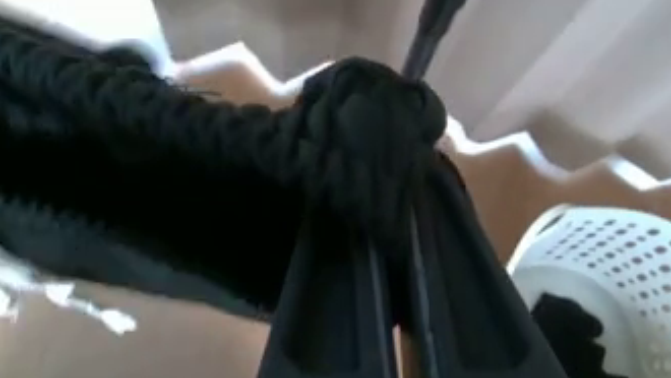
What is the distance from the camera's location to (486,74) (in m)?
1.12

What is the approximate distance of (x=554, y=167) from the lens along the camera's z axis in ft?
4.50

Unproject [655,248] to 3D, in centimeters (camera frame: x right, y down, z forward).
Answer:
(52.3, 9.8, 107.3)

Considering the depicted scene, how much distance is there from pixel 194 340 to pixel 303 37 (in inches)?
23.34

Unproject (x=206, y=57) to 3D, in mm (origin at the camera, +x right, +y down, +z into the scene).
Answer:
(-260, -267, 1348)

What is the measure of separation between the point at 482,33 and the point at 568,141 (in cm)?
33.6

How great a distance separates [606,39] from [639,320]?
0.56 metres

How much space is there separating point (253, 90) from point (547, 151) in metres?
0.61

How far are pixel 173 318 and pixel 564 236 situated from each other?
711 millimetres

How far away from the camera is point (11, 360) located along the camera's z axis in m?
1.20

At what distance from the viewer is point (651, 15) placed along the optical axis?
2.902 feet

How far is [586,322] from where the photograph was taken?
1269 millimetres

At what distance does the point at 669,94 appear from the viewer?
1010 millimetres

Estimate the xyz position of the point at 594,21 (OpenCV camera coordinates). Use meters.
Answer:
(0.353, -0.228, 0.896)

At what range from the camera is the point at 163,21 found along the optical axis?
1179 millimetres

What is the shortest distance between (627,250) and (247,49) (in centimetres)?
79.5

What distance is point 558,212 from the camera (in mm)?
939

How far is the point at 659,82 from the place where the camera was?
0.98m
